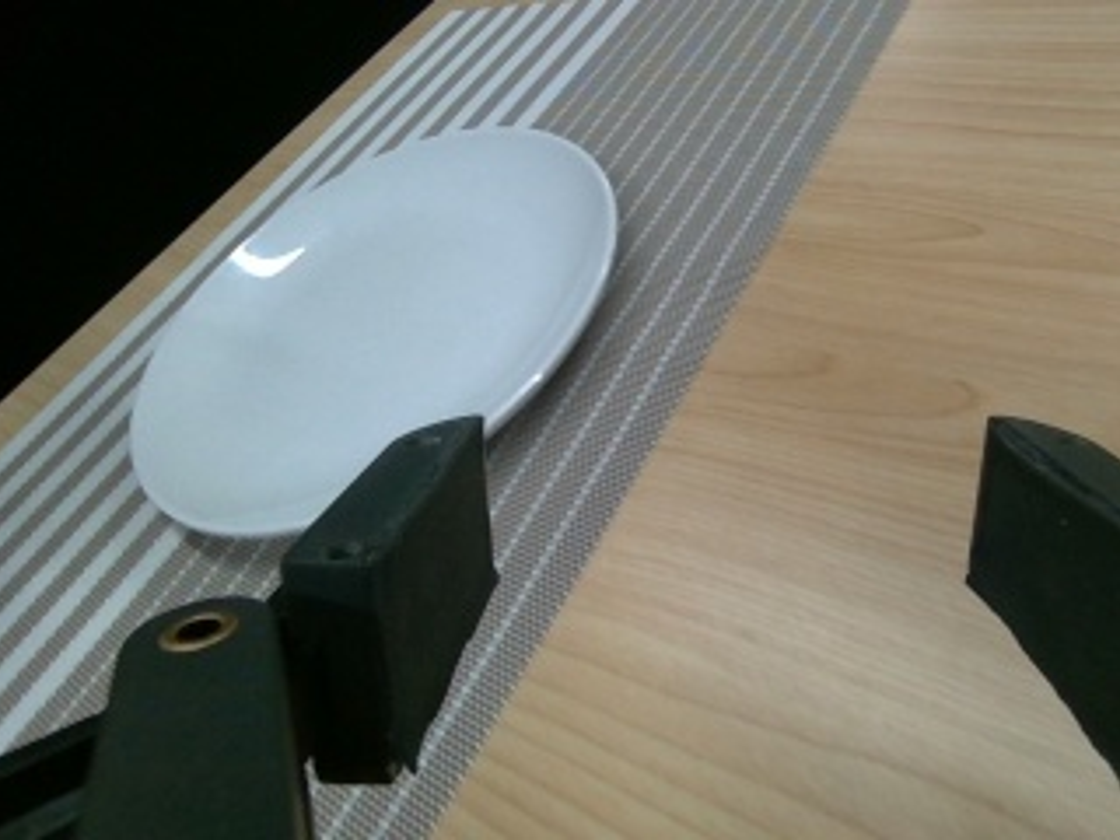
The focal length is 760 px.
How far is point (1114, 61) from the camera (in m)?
0.263
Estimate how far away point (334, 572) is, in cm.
6.6
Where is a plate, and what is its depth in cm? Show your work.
Location: (386, 320)
Edges: (130, 448), (614, 202)
Span in pixels = √((614 - 130)² + (448 - 202)²) = 543 px
True span ≈ 19.8 cm
Depth = focal length × true span / span in pixels = 760 × 19.8 / 543 = 27.7 cm
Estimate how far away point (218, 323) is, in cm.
32.6
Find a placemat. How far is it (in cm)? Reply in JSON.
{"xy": [701, 89], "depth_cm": 33.6}
